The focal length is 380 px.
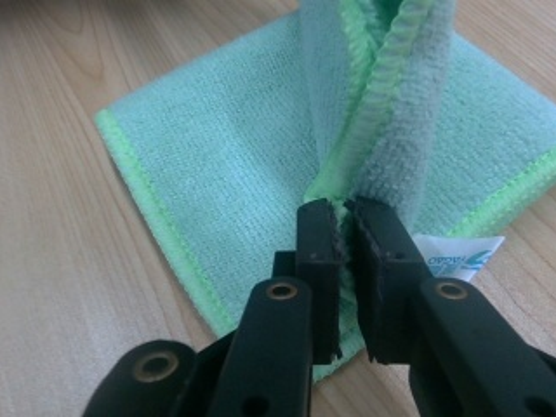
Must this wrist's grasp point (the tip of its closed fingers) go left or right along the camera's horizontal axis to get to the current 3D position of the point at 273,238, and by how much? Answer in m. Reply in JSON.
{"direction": "left", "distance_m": 0.019}

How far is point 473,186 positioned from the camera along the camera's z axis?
94 millimetres

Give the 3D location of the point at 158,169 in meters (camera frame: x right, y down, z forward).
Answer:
(-0.040, -0.013, 0.132)

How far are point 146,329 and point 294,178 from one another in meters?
0.067

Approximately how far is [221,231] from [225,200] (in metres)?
0.011

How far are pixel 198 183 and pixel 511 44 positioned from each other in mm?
140

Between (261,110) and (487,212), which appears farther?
(261,110)

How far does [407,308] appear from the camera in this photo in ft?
0.234

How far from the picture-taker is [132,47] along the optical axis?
187 millimetres

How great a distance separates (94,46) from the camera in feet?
0.631

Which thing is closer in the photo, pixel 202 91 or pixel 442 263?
pixel 442 263

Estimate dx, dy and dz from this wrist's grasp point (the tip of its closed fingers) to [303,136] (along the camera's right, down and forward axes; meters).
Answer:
(-0.010, -0.030, 0.010)

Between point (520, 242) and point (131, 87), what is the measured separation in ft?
0.550

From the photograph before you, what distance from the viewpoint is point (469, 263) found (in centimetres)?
8.2

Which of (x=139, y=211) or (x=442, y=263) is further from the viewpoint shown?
(x=139, y=211)

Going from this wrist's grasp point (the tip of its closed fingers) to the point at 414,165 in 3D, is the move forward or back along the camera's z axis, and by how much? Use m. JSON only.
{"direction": "back", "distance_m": 0.020}

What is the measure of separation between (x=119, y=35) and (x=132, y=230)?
0.111 m

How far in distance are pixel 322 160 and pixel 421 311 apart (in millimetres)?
54

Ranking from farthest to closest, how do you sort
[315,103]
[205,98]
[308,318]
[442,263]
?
[205,98], [315,103], [442,263], [308,318]

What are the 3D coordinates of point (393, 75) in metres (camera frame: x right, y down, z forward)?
(0.027, -0.030, 0.084)

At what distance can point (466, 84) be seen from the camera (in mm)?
108

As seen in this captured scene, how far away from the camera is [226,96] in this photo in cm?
13.9

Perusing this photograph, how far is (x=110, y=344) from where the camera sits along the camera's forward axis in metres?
0.122

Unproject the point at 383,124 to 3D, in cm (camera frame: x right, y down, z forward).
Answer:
(2.5, -2.0, 8.8)

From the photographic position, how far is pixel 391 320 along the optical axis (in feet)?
0.237

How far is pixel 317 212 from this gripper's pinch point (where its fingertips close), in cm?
2.2

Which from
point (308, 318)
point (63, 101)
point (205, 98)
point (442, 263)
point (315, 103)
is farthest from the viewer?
point (63, 101)
